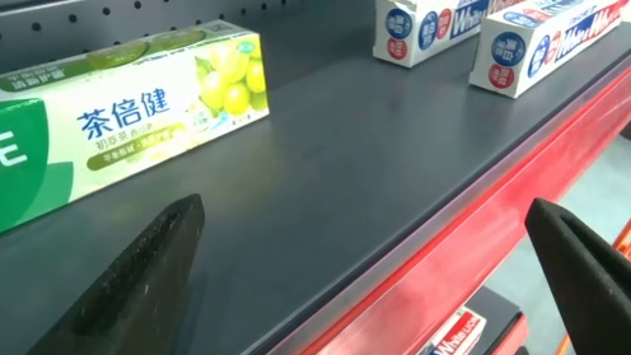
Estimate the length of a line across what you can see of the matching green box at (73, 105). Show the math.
Real size ≈ 6.1 cm
Edge pixels: (54, 62), (107, 184)
Size in the image = √((107 - 54)² + (184 - 62)²) = 133 px
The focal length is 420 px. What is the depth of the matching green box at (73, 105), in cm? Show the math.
Distance = focal length · real size / size in the image = 420 · 6.1 / 133 = 19.3 cm
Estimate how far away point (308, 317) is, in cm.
16.0
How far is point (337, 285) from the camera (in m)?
0.171
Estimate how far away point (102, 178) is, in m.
0.211
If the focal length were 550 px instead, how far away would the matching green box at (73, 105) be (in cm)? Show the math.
Distance = focal length · real size / size in the image = 550 · 6.1 / 133 = 25.2 cm
